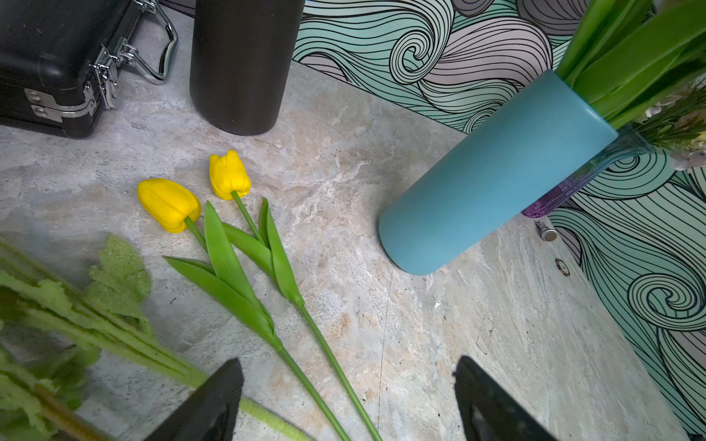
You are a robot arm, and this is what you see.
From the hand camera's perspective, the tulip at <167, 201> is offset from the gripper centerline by 1.5 centimeters up.
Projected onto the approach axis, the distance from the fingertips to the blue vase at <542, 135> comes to 13.4 centimeters.
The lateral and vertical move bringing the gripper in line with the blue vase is 14.8 centimeters right and 6.0 centimeters up.
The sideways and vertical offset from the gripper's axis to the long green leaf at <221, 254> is 10.3 centimeters left and 2.3 centimeters down.
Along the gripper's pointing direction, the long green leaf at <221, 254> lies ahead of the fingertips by 10.7 centimeters.
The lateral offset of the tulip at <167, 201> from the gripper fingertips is 14.3 centimeters left.
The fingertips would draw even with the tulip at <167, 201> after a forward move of 12.1 centimeters.
